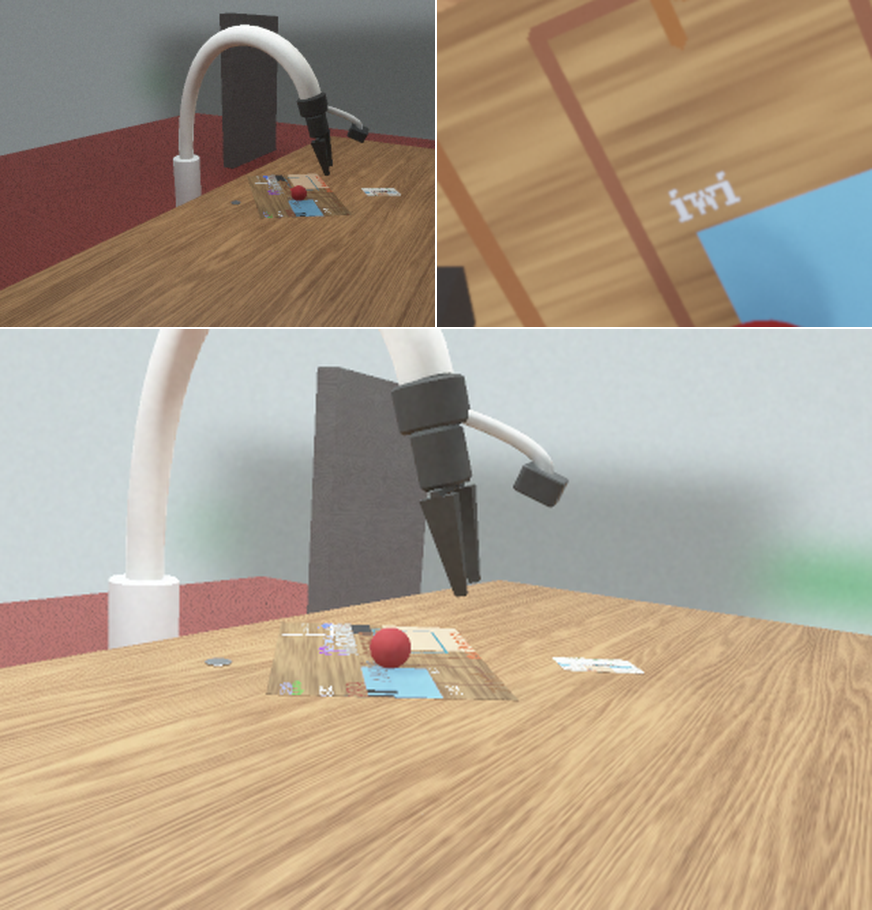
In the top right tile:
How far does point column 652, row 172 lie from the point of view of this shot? 18.9 cm.
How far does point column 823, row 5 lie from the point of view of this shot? 17.0 cm.
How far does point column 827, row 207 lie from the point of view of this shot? 18.7 cm.
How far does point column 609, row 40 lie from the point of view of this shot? 17.9 cm.
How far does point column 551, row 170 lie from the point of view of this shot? 19.3 cm.
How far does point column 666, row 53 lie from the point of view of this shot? 17.8 cm.
